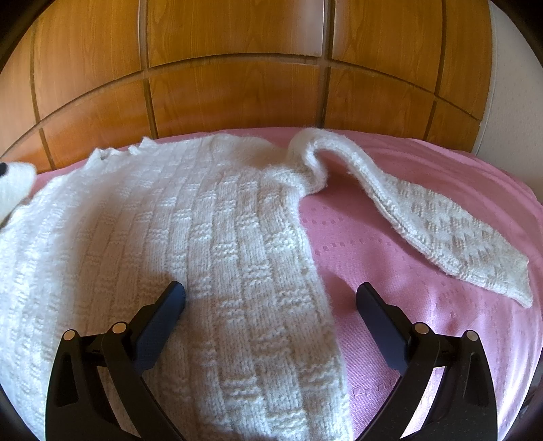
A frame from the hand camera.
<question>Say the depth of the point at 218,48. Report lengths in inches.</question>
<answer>10.2</answer>
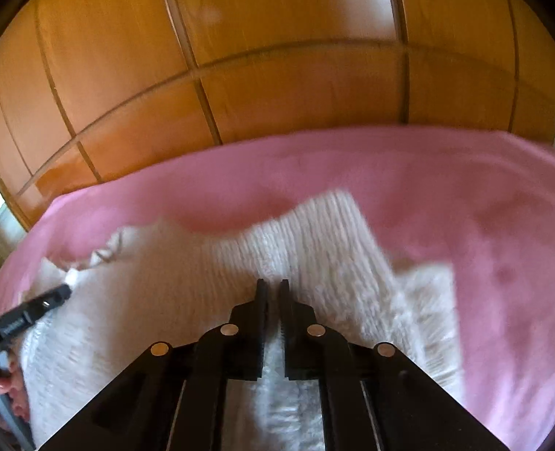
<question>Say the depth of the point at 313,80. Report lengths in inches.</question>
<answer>13.4</answer>
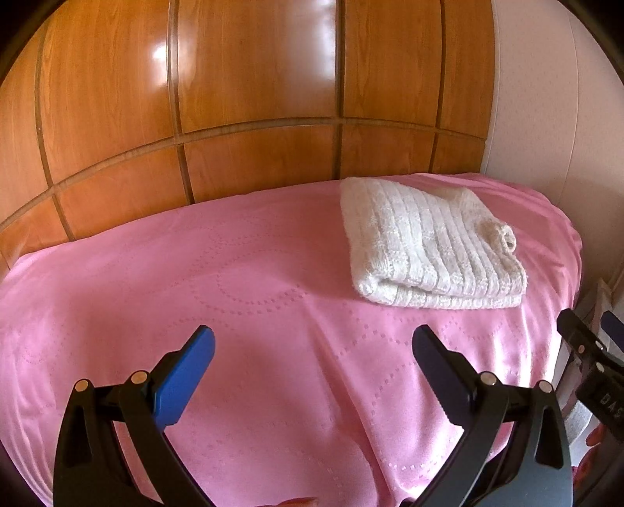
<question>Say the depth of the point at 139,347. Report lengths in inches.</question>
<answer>7.7</answer>
